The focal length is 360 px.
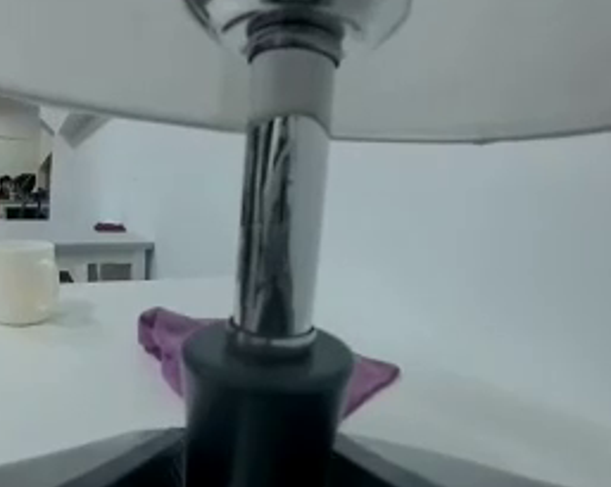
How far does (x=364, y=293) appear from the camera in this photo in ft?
1.623

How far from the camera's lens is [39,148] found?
373.9 cm

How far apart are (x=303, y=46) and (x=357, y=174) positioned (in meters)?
0.440

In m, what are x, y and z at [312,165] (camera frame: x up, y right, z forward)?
(0.017, 0.002, 0.076)

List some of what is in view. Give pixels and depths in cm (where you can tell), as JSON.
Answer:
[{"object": "purple cloth", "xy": [179, 340]}, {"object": "cream cup", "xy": [27, 286], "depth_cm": 31.1}]

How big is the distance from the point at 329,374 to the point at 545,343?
1.128ft

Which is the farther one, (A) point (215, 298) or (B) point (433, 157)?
(A) point (215, 298)

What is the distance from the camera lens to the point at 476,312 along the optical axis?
37.5 cm

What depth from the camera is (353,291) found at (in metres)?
0.510

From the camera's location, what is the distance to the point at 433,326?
0.411 meters

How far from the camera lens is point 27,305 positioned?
312mm

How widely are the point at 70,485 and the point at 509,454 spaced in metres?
0.244

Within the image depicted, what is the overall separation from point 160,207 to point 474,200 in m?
0.960

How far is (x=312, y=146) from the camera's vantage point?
7.6cm

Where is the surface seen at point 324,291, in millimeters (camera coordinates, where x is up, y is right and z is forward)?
(-73, 30, 552)

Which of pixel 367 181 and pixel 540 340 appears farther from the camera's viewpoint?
pixel 367 181

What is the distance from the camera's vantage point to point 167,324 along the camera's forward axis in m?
0.268

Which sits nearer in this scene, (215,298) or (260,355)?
(260,355)
